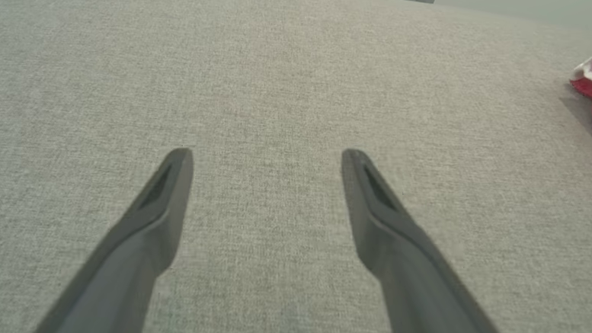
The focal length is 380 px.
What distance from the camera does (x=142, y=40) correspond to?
9.65 inches

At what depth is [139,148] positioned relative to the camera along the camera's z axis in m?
0.18

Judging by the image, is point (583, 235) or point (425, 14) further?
point (425, 14)

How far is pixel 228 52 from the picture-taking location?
25.2cm

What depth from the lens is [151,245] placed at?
0.263 feet

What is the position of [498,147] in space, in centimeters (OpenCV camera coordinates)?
(12.0, -1.2, 23.2)

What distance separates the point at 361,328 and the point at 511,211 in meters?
0.11

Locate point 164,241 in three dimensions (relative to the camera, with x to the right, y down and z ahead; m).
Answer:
(-0.030, 0.017, 0.085)

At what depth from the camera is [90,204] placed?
157mm

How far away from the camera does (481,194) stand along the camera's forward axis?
0.671 feet

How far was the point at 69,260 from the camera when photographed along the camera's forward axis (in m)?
0.14

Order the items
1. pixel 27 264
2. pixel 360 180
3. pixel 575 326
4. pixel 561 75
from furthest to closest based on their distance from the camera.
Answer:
pixel 561 75 > pixel 575 326 > pixel 27 264 > pixel 360 180

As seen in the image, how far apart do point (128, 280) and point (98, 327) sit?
10 mm

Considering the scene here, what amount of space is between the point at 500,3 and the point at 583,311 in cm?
73.5

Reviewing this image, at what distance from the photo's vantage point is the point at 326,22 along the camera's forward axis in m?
0.31

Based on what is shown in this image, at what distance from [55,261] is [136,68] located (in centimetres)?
13.0

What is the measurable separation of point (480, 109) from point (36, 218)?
26.1cm

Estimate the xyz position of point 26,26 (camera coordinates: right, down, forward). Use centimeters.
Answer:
(-19.0, -9.9, 23.6)

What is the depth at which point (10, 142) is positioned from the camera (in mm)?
170

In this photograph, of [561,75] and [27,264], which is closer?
[27,264]

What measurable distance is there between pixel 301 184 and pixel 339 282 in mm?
50

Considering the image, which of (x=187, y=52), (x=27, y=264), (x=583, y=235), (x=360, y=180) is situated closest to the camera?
(x=360, y=180)
